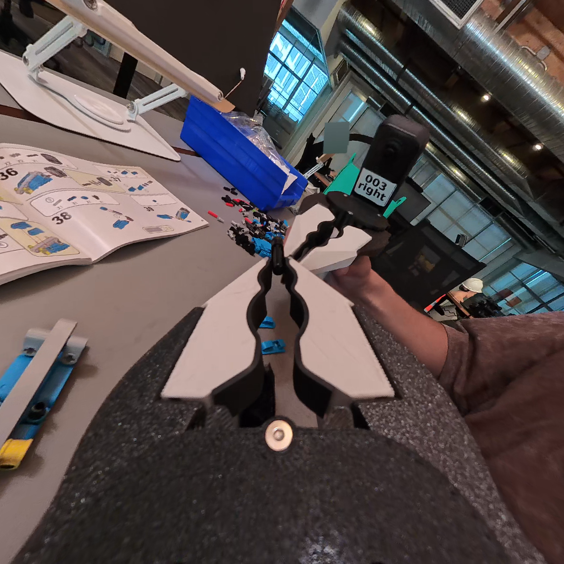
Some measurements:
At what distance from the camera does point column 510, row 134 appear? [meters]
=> Approximately 3.762 m.
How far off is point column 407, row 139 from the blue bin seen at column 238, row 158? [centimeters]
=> Approximately 41.2 cm.
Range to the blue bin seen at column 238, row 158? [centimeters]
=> It's roughly 52.7 cm from the lens.
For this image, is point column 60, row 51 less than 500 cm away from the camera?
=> yes
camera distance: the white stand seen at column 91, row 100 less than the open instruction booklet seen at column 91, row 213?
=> no
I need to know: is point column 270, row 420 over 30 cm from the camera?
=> no
